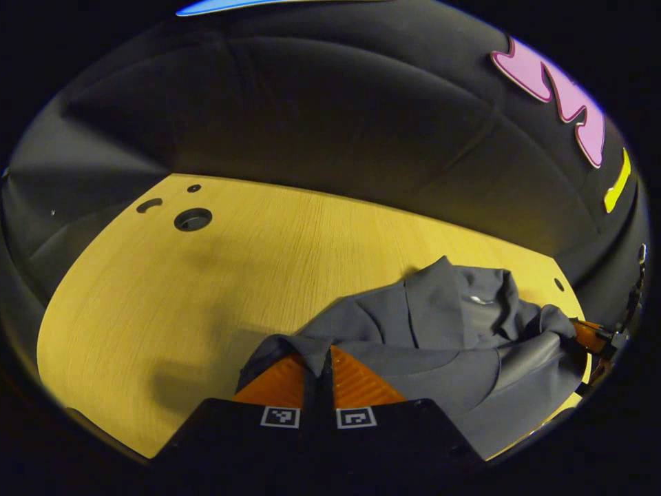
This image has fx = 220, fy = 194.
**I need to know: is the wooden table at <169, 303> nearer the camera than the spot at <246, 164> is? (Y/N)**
Y

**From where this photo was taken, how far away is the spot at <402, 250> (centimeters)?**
Maybe 29.6 cm.

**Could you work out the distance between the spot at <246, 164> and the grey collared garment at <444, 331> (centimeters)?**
The distance is about 35.9 cm.

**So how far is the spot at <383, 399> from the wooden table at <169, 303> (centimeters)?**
Just about 20.4 cm.

